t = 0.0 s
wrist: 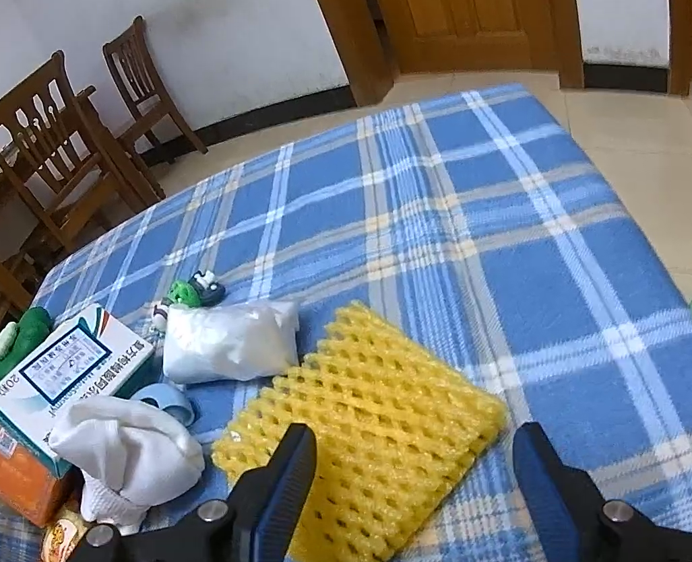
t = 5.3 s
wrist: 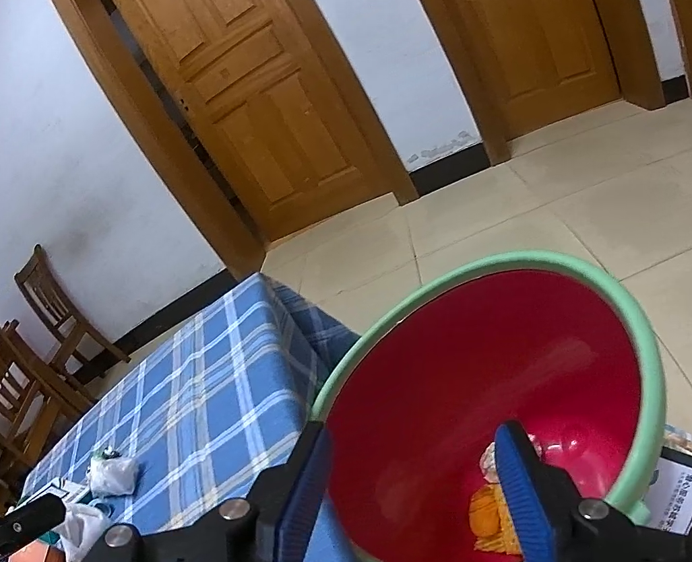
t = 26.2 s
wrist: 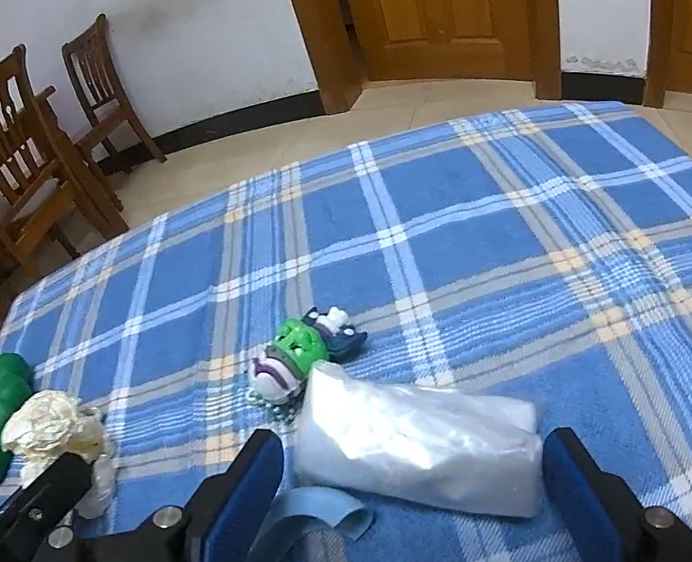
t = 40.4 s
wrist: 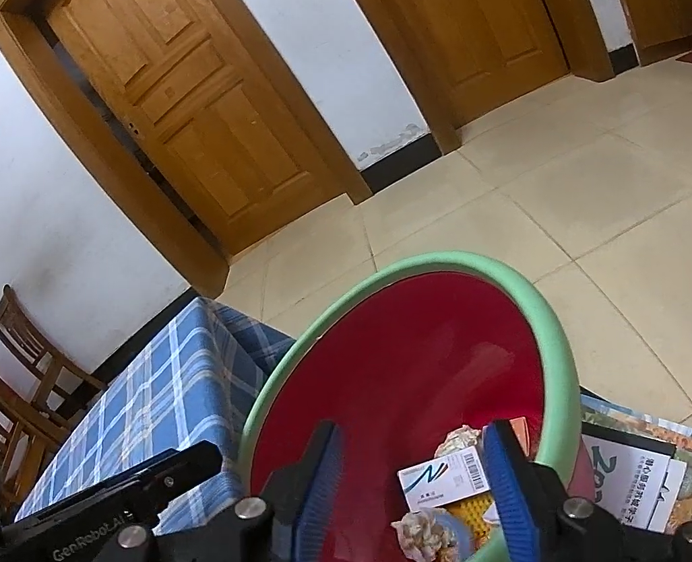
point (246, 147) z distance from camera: 75.9 inches.
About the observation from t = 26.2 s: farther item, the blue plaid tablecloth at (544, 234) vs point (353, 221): Point (353, 221).
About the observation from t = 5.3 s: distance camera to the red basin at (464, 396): 15.2 inches.
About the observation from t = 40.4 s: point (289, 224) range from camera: 84.8 inches.
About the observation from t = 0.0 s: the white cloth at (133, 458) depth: 5.3 inches.
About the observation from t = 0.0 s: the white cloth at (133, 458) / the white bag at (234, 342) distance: 2.5 inches.
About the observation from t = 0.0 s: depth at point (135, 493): 5.2 inches.
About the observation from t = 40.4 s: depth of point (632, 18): 53.2 inches.
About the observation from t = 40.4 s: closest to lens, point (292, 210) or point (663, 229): Point (663, 229).
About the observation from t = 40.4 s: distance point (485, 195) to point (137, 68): 68.0 inches.
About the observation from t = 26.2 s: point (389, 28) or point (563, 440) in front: Point (563, 440).
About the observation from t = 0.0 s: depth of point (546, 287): 5.9 inches.
